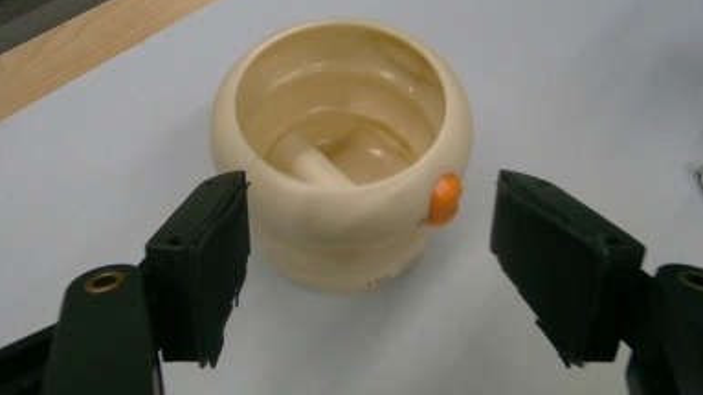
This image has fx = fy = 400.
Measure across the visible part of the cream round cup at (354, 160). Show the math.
Actual span: about 12.2 cm
Endpoints: (290, 27), (407, 267)
Span in the image = sqrt((407 - 290)^2 + (267 - 27)^2) = 267 px
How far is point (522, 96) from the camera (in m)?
0.274
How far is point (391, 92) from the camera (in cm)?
19.5
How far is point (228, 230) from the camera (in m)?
0.082
